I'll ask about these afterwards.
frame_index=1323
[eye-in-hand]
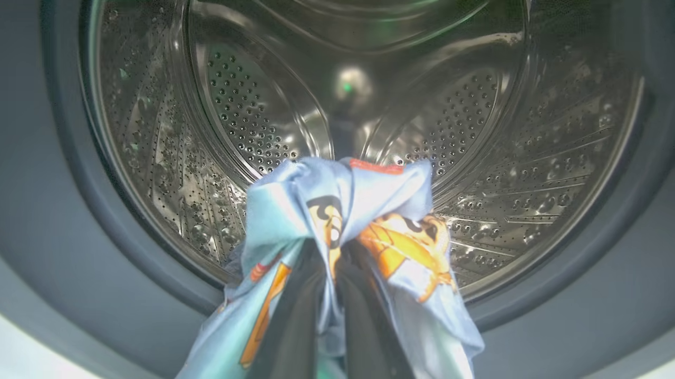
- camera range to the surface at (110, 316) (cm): 12.8
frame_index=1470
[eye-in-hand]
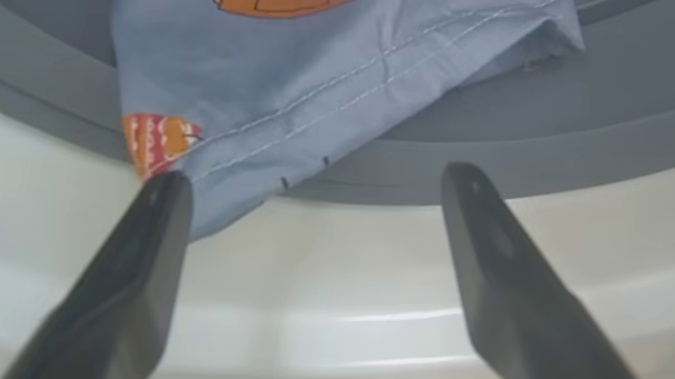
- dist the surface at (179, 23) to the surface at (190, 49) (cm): 0.8
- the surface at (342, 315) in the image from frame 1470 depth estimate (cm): 22.3
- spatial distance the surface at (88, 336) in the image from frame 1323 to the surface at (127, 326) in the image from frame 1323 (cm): 1.9
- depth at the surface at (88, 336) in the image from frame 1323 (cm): 11.6
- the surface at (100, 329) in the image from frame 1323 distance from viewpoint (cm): 12.1
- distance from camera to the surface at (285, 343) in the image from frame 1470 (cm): 22.5
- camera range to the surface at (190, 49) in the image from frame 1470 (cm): 13.8
